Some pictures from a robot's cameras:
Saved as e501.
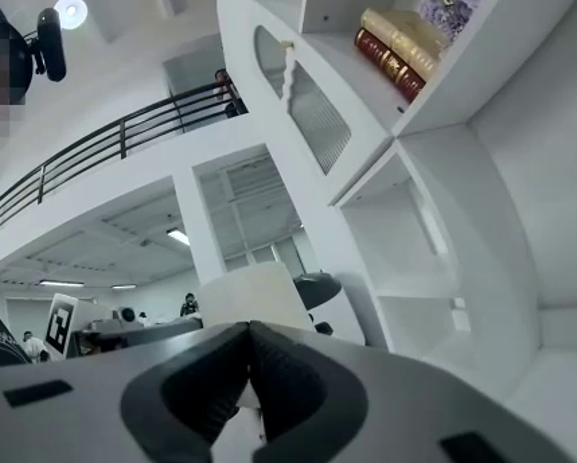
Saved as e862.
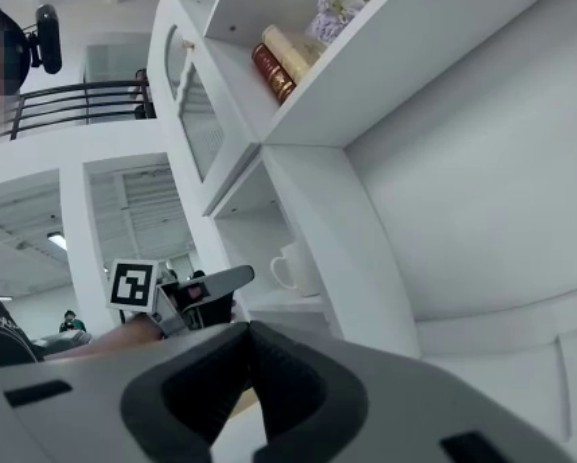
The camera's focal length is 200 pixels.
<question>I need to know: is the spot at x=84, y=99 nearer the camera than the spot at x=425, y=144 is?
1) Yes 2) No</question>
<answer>2</answer>
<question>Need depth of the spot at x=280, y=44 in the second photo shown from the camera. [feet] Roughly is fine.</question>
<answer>1ft</answer>
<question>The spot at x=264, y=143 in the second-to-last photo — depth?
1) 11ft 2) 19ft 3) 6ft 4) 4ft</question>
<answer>3</answer>
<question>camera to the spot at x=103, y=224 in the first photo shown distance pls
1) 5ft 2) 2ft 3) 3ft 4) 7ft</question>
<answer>4</answer>
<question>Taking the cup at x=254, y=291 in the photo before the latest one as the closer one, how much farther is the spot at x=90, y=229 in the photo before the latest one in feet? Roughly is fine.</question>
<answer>6ft</answer>
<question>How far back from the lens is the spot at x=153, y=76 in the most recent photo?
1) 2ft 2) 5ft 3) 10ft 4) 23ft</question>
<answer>2</answer>
